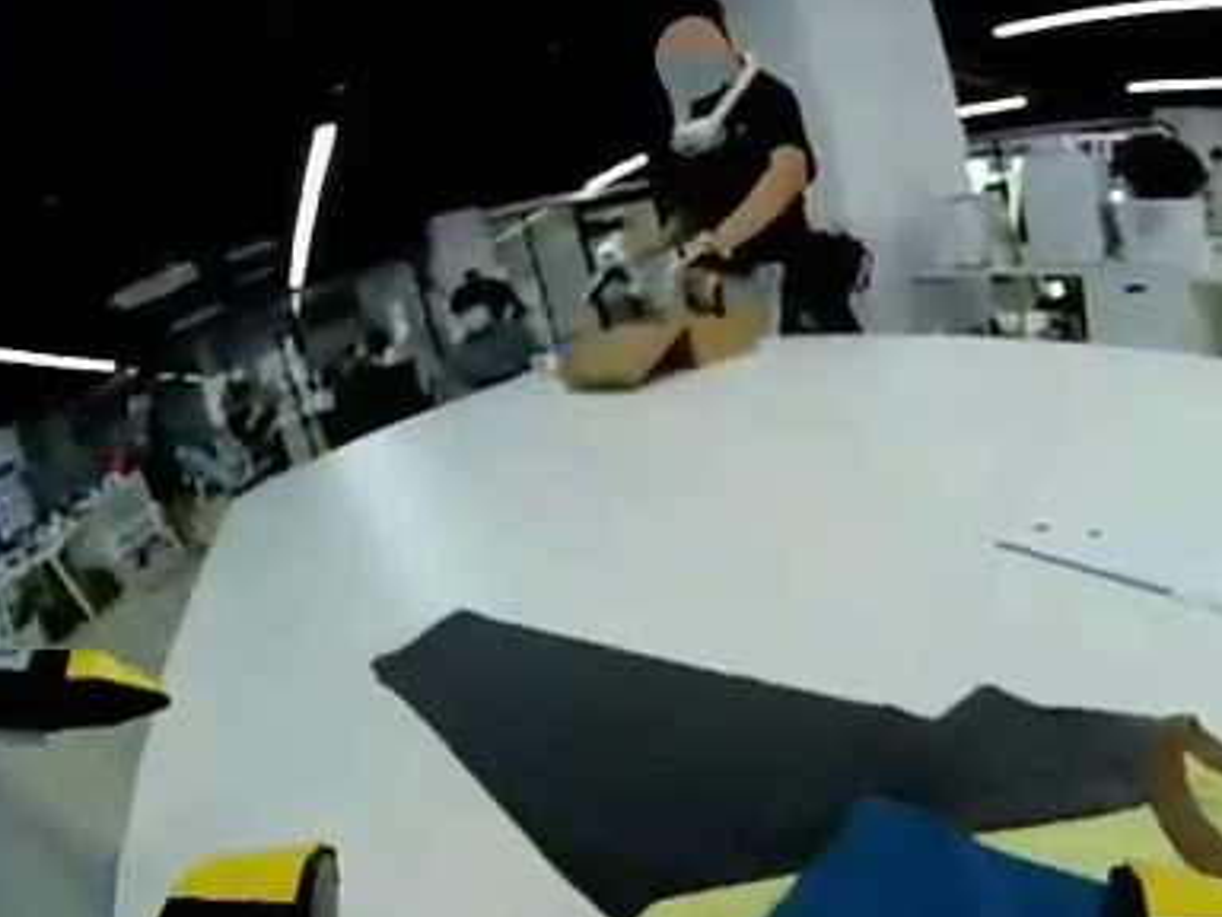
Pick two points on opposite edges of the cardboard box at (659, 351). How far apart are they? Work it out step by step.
Real span ≈ 38.4 cm
Opposite edges: (560, 368), (758, 336)
Span in the image = √((758 − 560)² + (368 − 336)²) = 201 px
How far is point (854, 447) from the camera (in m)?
0.60
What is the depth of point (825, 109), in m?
2.35
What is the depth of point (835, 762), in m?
0.26
